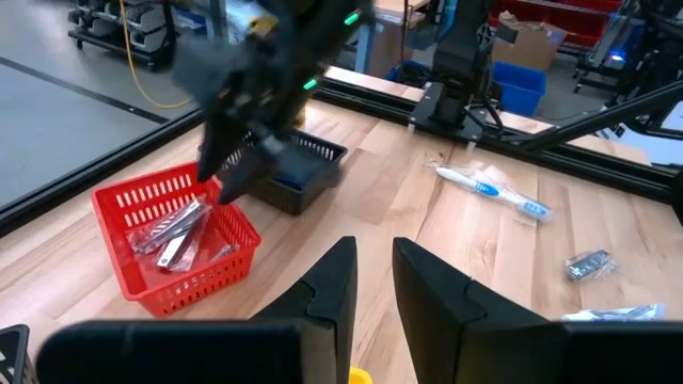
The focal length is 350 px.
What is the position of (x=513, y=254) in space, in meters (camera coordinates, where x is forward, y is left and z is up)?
(0.407, -0.201, -0.070)

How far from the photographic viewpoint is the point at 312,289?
0.071 meters

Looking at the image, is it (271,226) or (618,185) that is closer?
(271,226)

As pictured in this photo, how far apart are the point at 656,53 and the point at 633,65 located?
29.8 centimetres

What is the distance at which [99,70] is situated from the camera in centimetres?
259.0

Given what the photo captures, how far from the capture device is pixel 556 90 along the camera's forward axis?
10.577ft

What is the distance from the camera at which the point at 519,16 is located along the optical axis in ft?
12.002

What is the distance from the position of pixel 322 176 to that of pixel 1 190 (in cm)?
200.5

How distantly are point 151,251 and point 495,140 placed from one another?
526 mm

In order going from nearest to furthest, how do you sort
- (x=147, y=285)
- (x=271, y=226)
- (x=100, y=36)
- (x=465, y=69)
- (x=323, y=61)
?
1. (x=323, y=61)
2. (x=147, y=285)
3. (x=271, y=226)
4. (x=465, y=69)
5. (x=100, y=36)

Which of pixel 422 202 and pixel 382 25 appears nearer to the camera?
pixel 422 202

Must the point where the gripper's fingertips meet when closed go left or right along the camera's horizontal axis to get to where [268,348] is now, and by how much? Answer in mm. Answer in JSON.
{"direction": "left", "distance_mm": 18}

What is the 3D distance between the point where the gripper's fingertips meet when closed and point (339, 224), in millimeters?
307

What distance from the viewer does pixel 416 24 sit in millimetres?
2163

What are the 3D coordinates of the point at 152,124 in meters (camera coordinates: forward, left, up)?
(2.103, 1.177, 0.435)

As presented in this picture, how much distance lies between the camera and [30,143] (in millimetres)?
1843

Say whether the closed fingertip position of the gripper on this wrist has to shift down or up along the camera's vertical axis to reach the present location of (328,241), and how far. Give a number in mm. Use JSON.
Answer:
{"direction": "down", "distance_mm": 33}

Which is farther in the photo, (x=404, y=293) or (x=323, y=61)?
(x=323, y=61)

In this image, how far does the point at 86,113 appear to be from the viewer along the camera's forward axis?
2.125 metres

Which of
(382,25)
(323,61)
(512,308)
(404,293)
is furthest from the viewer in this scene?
(382,25)

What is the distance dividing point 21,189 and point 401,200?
190.8 cm

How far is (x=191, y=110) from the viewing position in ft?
1.819

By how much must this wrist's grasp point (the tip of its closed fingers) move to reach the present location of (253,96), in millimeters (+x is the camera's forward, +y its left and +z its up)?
(149, 78, 93)

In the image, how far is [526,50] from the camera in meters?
3.320

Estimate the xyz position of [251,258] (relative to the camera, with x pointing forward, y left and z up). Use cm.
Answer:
(32.6, 8.8, -6.0)

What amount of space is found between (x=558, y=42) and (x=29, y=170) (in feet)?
13.728

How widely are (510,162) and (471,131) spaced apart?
0.082 m
